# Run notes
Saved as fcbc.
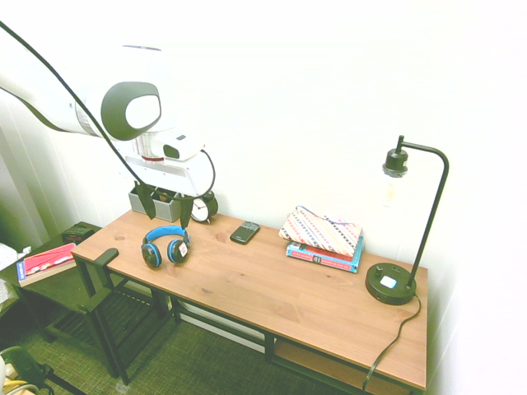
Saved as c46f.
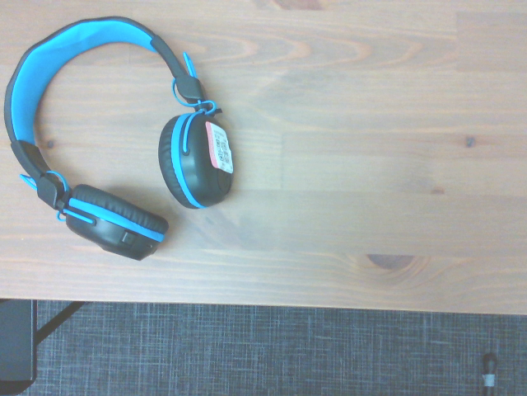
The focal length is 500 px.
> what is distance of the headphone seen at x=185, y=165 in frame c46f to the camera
Looking through the camera, the headphone seen at x=185, y=165 in frame c46f is about 32.0 centimetres away.
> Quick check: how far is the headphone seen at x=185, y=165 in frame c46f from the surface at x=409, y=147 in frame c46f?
The surface at x=409, y=147 in frame c46f lies at a distance from the headphone seen at x=185, y=165 in frame c46f of about 16.7 centimetres.
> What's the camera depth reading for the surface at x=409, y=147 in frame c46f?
The scene depth at the surface at x=409, y=147 in frame c46f is 37.1 centimetres.
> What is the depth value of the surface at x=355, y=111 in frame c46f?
The surface at x=355, y=111 in frame c46f sits 37.3 centimetres from the camera.
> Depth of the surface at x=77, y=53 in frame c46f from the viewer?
From the look of it, the surface at x=77, y=53 in frame c46f is 37.7 centimetres from the camera.
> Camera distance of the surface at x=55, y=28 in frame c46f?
The estimated depth of the surface at x=55, y=28 in frame c46f from the camera is 38.0 centimetres.
